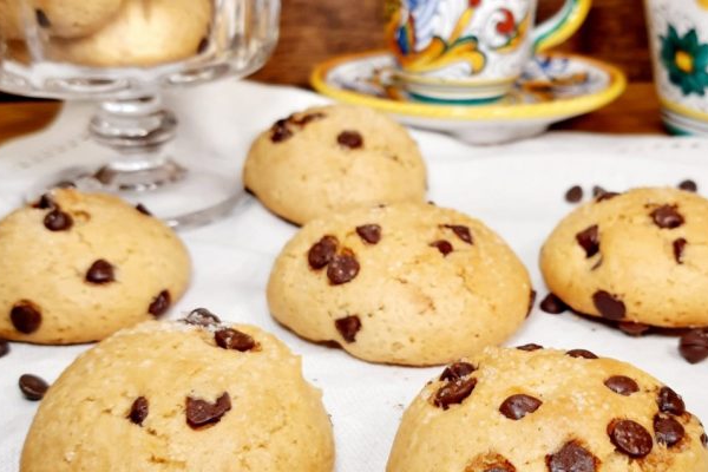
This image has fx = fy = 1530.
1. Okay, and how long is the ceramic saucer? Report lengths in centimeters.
approx. 11.6 cm
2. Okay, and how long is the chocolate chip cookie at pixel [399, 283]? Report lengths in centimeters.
approx. 7.6 cm
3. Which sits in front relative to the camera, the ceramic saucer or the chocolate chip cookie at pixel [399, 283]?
the chocolate chip cookie
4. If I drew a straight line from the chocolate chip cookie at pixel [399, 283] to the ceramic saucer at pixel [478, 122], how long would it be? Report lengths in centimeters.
approx. 12.9 cm
